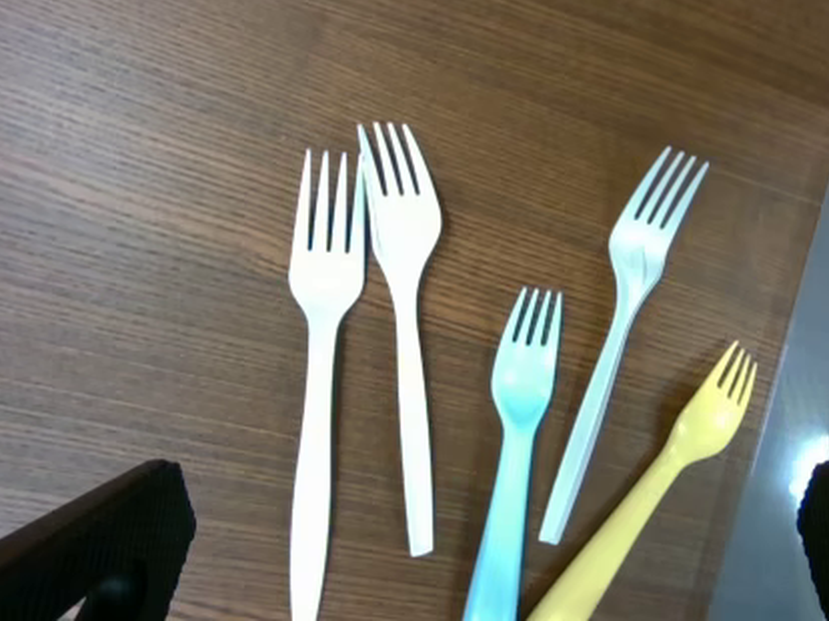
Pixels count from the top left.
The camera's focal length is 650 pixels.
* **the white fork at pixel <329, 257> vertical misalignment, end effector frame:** down by 33 mm
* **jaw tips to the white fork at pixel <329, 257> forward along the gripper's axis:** 148 mm
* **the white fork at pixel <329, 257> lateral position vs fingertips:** left by 64 mm
